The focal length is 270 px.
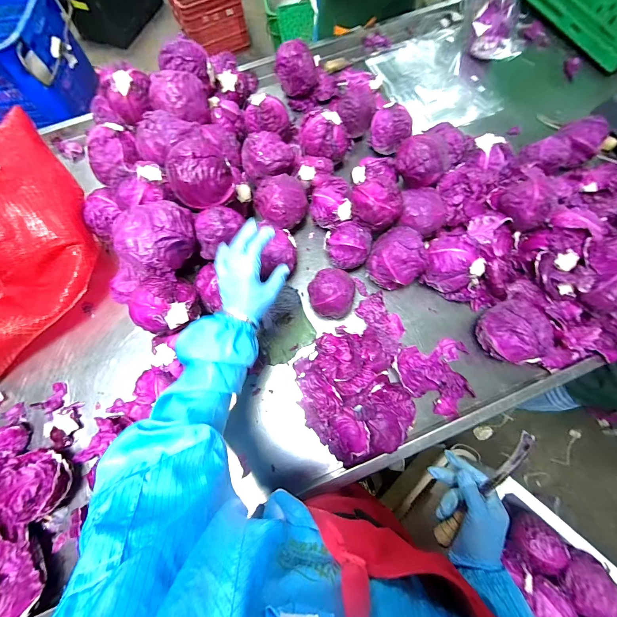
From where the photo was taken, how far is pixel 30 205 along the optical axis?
523 mm

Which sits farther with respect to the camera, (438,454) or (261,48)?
(261,48)

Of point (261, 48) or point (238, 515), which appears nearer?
point (238, 515)

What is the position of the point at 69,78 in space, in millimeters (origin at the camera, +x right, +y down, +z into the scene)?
(-804, -773, 916)

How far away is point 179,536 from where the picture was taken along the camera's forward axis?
190 mm

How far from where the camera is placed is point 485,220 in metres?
0.572

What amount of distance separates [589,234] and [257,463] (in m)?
0.779

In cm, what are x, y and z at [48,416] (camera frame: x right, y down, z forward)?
(-53.2, 22.0, 55.6)

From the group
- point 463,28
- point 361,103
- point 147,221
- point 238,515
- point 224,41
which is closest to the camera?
point 238,515

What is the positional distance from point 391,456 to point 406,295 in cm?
33.0

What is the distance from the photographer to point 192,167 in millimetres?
463

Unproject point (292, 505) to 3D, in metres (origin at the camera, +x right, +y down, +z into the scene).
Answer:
(-0.016, 0.194, 0.268)

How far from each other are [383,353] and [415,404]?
0.429ft

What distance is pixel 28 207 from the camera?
52.2 cm

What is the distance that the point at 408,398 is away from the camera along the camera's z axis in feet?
1.765

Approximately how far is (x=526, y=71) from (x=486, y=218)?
61.5cm

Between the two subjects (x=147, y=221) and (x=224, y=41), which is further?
(x=224, y=41)

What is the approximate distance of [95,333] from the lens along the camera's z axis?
0.620 meters

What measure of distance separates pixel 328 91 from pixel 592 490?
180.6 centimetres

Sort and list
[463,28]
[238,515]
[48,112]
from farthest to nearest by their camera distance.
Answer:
1. [48,112]
2. [463,28]
3. [238,515]

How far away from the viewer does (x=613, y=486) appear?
112.5 centimetres

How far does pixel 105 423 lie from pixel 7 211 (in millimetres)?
438

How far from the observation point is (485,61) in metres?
0.821
